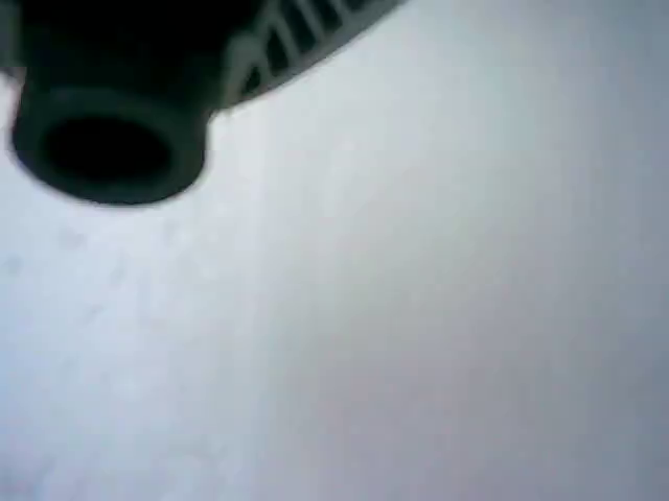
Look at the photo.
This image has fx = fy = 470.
Q1. So how far is the spot at column 556, row 348 from the spot at column 576, row 341? Answer in mm. Number only.
A1. 11

Q2. Depth reading at the spot at column 576, row 341? Answer in mm. Number only.
A2. 252

Q3. Please verify whether the lens is less than 500 mm from the spot at column 556, row 348. (yes/no)
A3. yes

